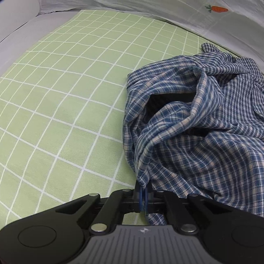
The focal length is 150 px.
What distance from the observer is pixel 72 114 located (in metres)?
0.216

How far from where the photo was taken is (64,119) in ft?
0.693

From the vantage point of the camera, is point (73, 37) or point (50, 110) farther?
point (73, 37)

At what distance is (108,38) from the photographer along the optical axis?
0.317m

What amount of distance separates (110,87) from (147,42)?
0.576 feet

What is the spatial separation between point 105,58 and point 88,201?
0.904ft

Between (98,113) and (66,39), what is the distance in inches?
10.07

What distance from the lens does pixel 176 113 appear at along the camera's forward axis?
0.154 m

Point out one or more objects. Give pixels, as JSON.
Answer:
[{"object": "shirt", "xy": [215, 142]}]

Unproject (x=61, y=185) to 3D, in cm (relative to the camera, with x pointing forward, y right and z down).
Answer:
(17.1, -9.1, 6.5)

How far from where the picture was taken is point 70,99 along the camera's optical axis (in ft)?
0.746

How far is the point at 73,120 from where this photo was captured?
21.1 centimetres

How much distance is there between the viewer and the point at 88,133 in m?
0.205

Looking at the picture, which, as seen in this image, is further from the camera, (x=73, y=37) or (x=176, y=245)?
(x=73, y=37)

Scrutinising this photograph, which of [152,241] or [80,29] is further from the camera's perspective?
[80,29]

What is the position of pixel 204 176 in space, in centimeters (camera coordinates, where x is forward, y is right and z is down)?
(17.2, 9.2, 5.5)

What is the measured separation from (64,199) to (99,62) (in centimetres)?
24.3

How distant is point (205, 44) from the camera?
1.110ft
